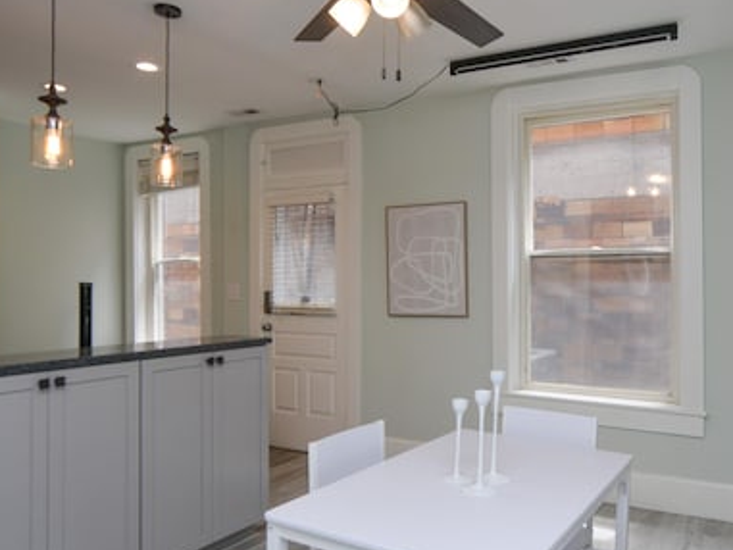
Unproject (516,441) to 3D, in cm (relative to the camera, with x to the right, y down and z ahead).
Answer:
(58, 63, 236)

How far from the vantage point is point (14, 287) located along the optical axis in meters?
5.50

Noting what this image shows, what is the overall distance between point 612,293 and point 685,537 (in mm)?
1373

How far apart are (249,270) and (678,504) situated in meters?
3.56

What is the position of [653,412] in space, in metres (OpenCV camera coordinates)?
(1.64, 0.78, 3.43)

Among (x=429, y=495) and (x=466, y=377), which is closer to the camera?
(x=429, y=495)

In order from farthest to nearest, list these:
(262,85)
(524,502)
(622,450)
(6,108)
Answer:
1. (6,108)
2. (262,85)
3. (622,450)
4. (524,502)

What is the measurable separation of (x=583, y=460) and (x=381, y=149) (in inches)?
117

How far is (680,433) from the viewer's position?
11.0 feet

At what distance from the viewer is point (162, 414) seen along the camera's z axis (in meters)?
2.95

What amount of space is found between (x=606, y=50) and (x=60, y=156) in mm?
2640

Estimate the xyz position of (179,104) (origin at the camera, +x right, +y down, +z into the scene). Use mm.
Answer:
(-1335, -1246, 4781)

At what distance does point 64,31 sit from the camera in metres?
3.38

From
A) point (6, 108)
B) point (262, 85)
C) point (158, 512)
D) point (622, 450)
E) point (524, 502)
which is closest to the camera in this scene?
point (524, 502)

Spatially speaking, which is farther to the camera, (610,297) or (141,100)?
(141,100)

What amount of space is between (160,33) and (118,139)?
9.41 feet

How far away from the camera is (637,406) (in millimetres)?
3479

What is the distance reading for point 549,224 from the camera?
153 inches

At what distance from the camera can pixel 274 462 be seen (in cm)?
476

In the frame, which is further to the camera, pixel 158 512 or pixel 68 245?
pixel 68 245

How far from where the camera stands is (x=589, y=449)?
7.35ft

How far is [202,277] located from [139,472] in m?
2.85

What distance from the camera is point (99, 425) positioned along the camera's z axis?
271 cm
